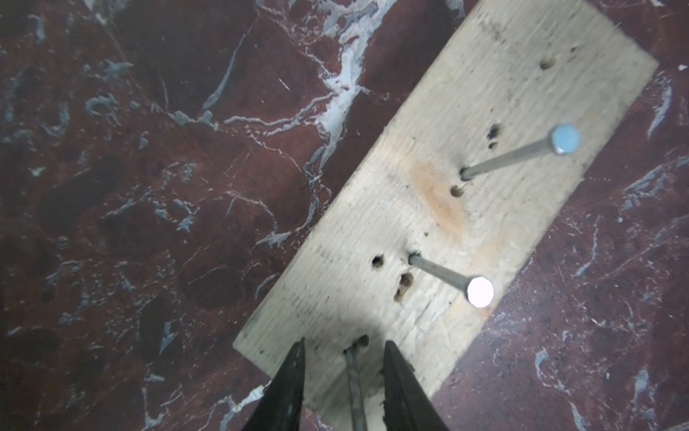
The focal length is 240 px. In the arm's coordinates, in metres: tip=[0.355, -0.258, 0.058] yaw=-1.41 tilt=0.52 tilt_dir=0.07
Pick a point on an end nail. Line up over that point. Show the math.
End nail: at (354, 376)
Spot straight below the gripper: (343, 348)
Gap right in the image ≈ 0.003 m
Gap up in the image ≈ -0.005 m
Image right, in the arm's axes = (cos(yaw), sin(yaw)) = (cos(-1.41), sin(-1.41)) = (0.160, -0.987)
Image up, in the arm's axes = (-sin(yaw), cos(yaw)) = (0.987, 0.160)
Move = gap right × image right + gap up × image up = 0.003 × (0.160, -0.987) + (-0.005) × (0.987, 0.160) = (-0.004, -0.004) m
Target = tip + move = (0.355, -0.258) + (-0.004, -0.004) = (0.351, -0.262) m
Distance to move = √((-0.004)² + (-0.004)²) = 0.006 m
Lined up before the move (within 0.02 m)? 0.006 < 0.02, so yes
